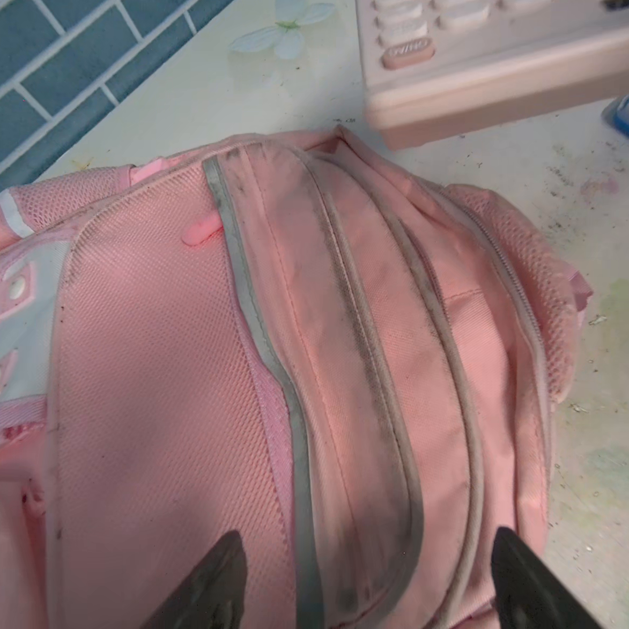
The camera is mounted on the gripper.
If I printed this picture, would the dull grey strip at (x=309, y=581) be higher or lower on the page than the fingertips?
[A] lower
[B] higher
A
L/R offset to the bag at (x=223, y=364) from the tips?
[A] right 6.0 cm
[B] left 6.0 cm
B
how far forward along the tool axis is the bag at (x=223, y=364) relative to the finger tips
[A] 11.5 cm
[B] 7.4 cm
B
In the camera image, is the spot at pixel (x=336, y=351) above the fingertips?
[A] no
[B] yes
B
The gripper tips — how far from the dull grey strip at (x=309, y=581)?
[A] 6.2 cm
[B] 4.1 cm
B
